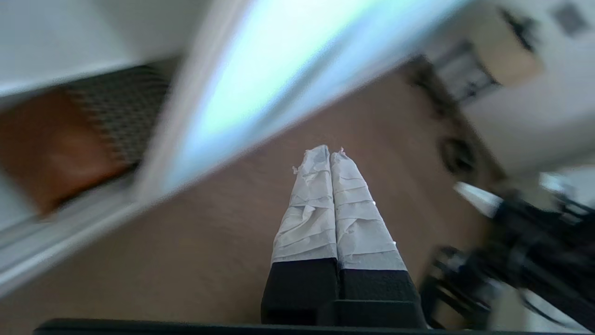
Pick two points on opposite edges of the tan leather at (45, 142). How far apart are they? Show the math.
True size ~ 21.1 cm
Opposite edges: (19, 105), (81, 191)
Size in the image = sqrt((81 - 19)**2 + (191 - 105)**2) = 106 px
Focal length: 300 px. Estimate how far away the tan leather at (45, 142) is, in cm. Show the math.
Depth = focal length * true size / size in the image = 300 * 21.1 / 106 = 59.7 cm
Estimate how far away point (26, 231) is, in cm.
62.3
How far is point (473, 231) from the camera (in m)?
1.841
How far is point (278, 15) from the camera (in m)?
0.353
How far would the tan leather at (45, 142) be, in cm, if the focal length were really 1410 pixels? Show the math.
Depth = focal length * true size / size in the image = 1410 * 21.1 / 106 = 280.7 cm
